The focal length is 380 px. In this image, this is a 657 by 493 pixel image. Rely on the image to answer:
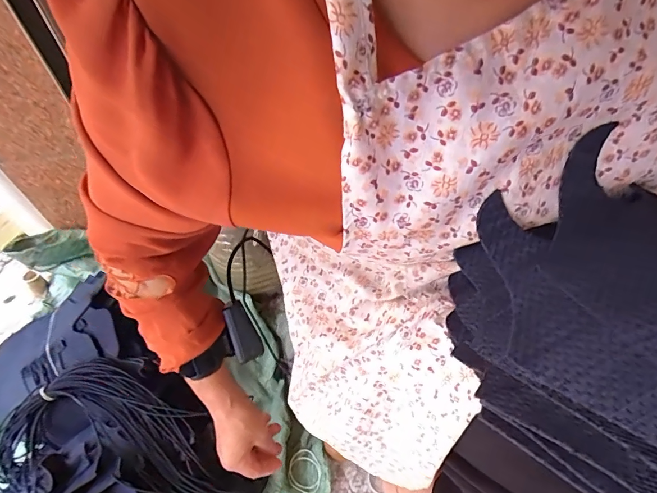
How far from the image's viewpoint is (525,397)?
20.2 centimetres

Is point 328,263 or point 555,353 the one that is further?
point 328,263

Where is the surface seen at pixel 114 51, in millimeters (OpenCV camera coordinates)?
(-94, -86, 167)

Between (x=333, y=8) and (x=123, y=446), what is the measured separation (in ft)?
1.880

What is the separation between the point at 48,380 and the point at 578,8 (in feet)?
2.319

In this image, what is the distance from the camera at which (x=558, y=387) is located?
172 millimetres

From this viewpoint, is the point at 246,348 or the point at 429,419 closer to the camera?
the point at 429,419

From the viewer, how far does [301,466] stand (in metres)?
0.605

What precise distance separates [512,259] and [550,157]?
56 millimetres

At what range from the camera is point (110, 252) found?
32.8 cm

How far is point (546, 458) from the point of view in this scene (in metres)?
0.194

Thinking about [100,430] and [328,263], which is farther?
[100,430]

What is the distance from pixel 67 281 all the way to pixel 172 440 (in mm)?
569

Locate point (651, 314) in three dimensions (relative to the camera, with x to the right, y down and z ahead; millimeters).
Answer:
(141, 30, 166)

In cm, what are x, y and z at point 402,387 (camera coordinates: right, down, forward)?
(5.8, 11.0, 29.7)

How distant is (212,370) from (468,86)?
0.375m

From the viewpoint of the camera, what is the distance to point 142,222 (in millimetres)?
308

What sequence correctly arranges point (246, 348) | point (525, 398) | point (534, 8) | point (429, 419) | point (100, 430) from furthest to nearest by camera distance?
point (100, 430) > point (246, 348) > point (429, 419) > point (525, 398) > point (534, 8)

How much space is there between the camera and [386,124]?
177 millimetres

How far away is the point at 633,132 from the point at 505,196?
0.070m

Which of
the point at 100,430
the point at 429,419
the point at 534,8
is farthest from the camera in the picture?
the point at 100,430

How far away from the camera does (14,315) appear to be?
0.883m

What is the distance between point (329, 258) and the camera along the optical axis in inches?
13.05
